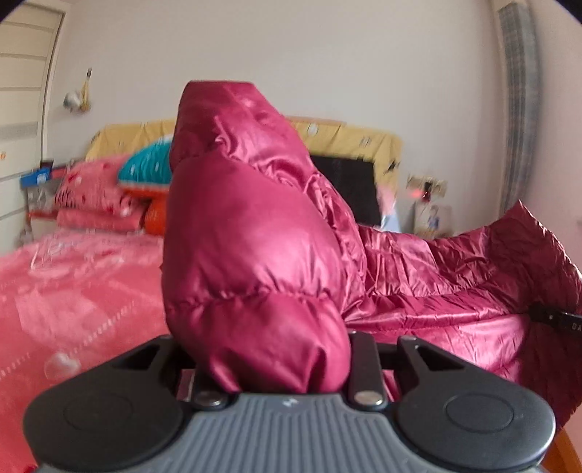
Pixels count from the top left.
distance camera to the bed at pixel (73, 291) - 55.5 cm.
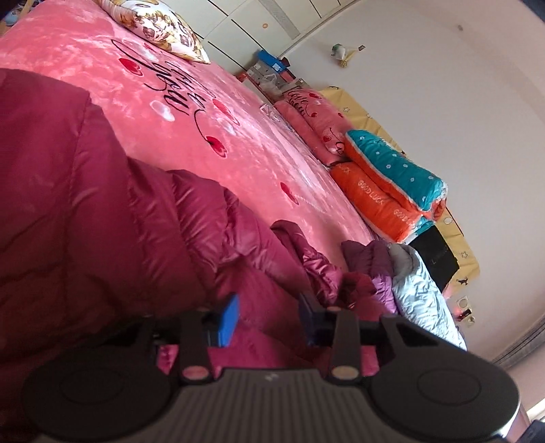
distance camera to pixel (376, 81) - 173.5 cm.
